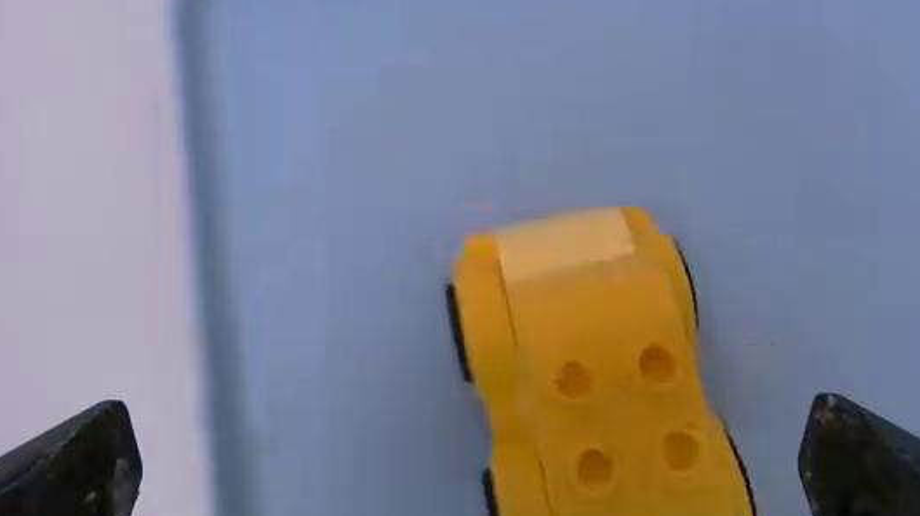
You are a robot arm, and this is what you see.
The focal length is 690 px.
<question>Determine whether the blue tray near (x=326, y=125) or the yellow car is closer to the gripper's fingertip. Use a full sentence.</question>
<answer>Between the blue tray and the yellow car, the end effector is closest to the yellow car.</answer>
